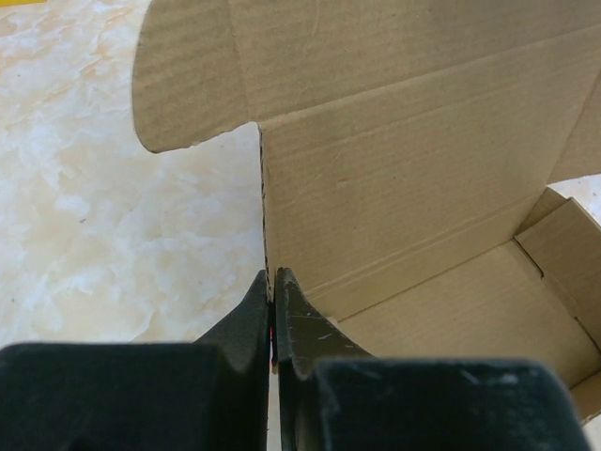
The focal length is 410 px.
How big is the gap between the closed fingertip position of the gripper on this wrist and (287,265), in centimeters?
2.4

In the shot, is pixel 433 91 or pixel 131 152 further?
pixel 131 152

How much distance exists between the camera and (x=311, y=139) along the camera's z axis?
13.6 centimetres

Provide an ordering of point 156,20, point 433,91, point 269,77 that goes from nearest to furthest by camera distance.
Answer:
point 156,20
point 269,77
point 433,91

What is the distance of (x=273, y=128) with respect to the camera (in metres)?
0.127

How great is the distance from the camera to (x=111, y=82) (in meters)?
0.321

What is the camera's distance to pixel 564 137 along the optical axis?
8.28 inches

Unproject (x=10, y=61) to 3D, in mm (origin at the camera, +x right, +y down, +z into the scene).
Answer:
(-245, -139, 326)

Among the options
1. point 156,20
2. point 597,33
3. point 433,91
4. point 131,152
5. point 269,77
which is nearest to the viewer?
point 156,20

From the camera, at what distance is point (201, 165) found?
29.0 centimetres

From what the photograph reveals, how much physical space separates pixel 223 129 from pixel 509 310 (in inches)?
8.62

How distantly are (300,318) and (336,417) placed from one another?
6.7 centimetres

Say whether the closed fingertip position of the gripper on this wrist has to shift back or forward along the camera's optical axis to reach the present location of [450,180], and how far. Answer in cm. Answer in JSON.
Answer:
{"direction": "forward", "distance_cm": 4.0}

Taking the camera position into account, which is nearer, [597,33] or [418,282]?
[597,33]

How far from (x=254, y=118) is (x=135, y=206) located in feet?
0.597

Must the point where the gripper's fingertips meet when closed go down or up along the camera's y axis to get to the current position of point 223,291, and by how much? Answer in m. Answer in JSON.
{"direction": "down", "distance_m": 0.022}

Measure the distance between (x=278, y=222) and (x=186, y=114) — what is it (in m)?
0.060

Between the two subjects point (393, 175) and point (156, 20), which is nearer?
point (156, 20)

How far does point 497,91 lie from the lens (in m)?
0.164

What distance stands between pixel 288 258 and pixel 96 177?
0.611 feet

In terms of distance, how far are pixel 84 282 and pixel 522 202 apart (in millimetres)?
268

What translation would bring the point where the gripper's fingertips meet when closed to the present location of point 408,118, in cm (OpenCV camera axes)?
(4.8, -5.8, 0.2)

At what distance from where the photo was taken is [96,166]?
0.285 meters

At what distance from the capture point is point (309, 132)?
13.4 cm

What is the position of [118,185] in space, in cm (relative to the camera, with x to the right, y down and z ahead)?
(-12.9, -2.8, 27.9)

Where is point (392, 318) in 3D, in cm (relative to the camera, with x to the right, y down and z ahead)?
(5.5, 5.6, 24.7)

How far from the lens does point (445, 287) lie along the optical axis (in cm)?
25.8
